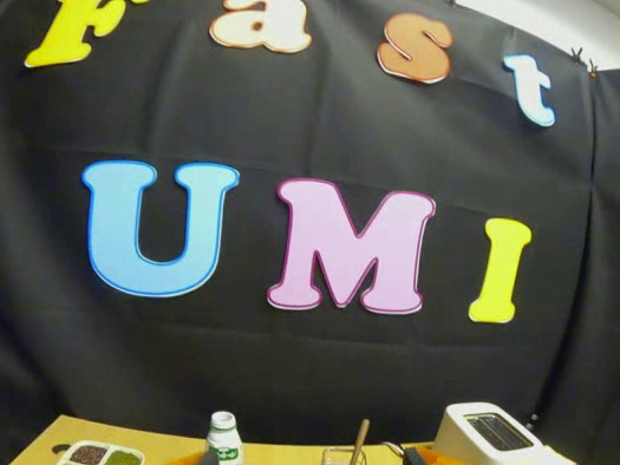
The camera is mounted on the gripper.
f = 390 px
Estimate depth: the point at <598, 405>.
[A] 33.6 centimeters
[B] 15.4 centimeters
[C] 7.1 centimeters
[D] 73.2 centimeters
[D]
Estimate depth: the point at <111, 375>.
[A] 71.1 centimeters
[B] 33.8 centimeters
[A]
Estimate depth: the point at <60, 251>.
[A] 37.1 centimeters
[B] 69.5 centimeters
[B]
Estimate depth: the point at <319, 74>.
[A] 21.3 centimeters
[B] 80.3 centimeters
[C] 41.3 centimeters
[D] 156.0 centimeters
[B]
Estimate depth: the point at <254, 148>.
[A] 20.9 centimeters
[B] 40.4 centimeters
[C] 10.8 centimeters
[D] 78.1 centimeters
[D]
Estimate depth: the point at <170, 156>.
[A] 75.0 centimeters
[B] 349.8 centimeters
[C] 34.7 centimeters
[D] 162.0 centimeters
[A]
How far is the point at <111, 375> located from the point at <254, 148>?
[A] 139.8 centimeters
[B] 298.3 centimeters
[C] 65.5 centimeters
[C]
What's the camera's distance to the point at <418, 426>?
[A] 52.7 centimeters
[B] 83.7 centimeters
[B]
